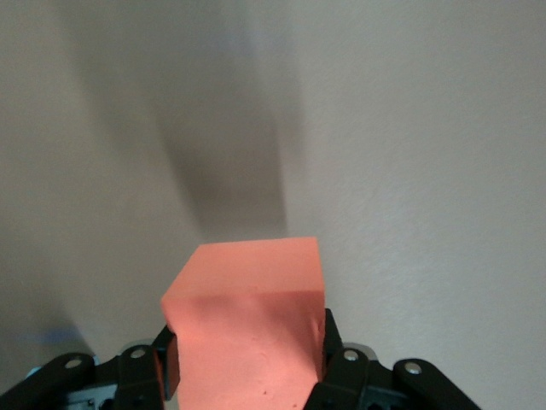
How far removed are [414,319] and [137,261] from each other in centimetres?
22.7

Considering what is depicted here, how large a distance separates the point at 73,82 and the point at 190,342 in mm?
201

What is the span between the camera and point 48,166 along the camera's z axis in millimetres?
247

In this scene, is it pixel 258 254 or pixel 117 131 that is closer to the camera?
pixel 258 254

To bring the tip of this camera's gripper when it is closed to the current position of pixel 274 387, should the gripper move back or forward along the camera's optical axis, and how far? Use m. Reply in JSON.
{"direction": "back", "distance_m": 0.035}

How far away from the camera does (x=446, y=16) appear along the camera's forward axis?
19.7 cm

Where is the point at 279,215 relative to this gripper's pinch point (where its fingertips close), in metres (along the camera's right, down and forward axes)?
(0.013, -0.057, 0.081)

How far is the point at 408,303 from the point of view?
0.851ft

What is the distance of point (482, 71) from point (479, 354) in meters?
0.218

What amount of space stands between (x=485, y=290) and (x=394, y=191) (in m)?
0.109

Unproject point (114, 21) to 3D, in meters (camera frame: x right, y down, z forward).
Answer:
(-0.104, -0.121, 0.212)

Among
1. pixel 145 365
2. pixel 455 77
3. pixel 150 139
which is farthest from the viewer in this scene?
pixel 150 139

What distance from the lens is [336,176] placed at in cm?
23.2

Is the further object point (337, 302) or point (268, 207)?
point (337, 302)

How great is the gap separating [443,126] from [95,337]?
330 mm

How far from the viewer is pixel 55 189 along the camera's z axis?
0.829 ft

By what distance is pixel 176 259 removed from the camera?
0.264m

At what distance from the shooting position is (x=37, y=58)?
0.223 metres

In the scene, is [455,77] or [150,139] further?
[150,139]

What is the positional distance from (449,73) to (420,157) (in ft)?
0.179

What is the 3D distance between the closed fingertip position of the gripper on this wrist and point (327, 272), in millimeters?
105

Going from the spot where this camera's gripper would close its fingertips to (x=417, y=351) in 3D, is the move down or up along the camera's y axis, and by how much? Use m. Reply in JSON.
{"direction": "down", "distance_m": 0.056}

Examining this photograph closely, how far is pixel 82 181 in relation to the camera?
9.80 inches

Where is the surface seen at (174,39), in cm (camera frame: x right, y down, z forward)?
(-6.6, -10.9, 21.3)

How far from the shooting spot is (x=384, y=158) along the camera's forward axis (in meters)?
0.226

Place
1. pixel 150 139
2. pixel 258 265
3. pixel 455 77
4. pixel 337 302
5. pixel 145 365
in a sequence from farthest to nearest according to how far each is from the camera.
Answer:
1. pixel 337 302
2. pixel 150 139
3. pixel 455 77
4. pixel 258 265
5. pixel 145 365

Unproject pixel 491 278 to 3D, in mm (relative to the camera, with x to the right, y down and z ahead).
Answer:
(163, 53, 247)
